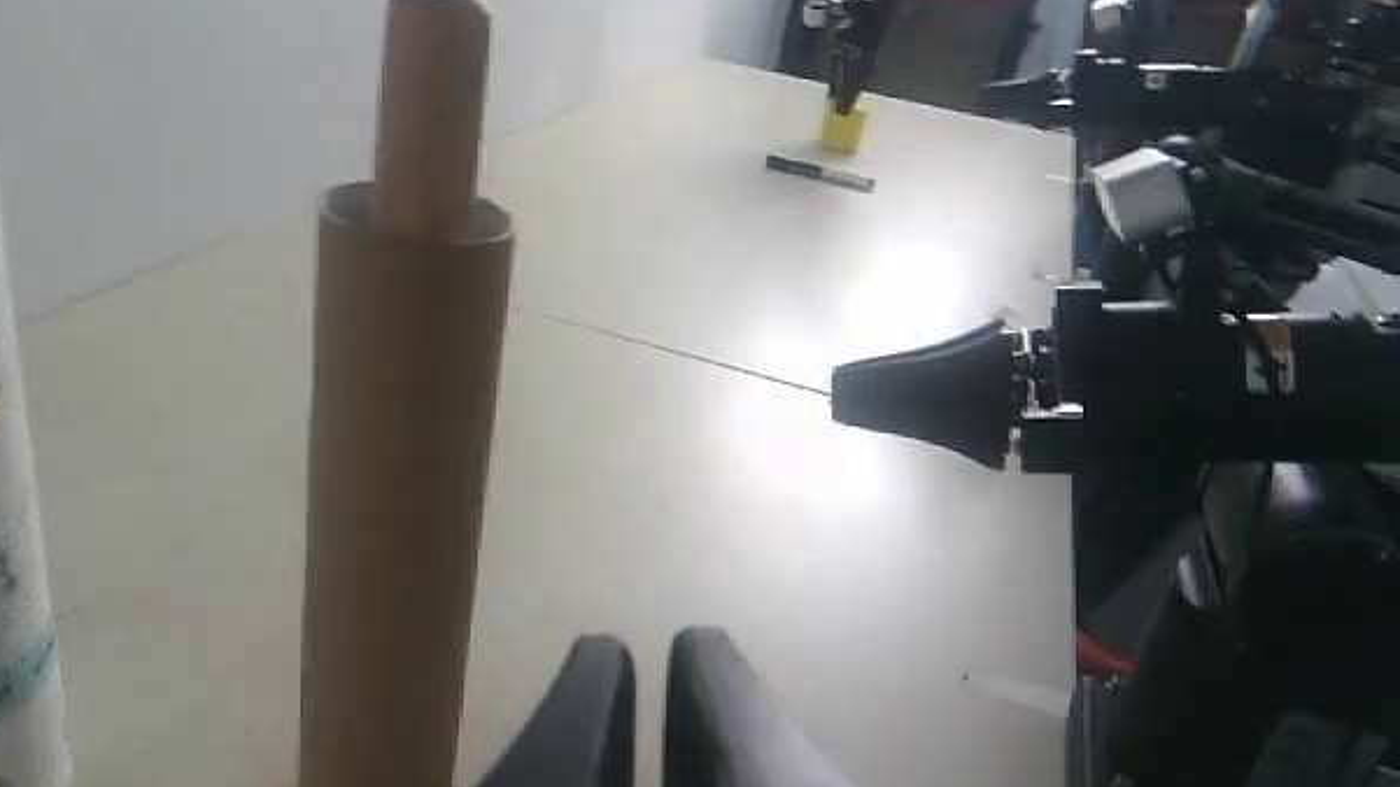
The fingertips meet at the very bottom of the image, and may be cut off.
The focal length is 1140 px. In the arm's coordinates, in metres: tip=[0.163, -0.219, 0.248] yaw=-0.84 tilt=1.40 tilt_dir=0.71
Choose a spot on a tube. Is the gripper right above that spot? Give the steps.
Tube: pixel (394, 539)
Where the gripper would land: below the picture
Gap right in the picture: about -0.057 m
Gap up in the picture: about 0.163 m
Picture right, in the arm's axes = (cos(yaw), sin(yaw)) = (cos(-0.84), sin(-0.84)) = (0.667, -0.745)
Picture up, in the arm's axes = (-sin(yaw), cos(yaw)) = (0.745, 0.667)
Move = gap right * picture right + gap up * picture up = -0.057 * (0.667, -0.745) + 0.163 * (0.745, 0.667) = (0.083, 0.151) m
New position = tip + move = (0.163, -0.219) + (0.083, 0.151) = (0.246, -0.068) m
Distance to move = sqrt(0.083^2 + 0.151^2) = 0.172 m
Lined up (within 0.02 m)? 0.172 >= 0.02, so no
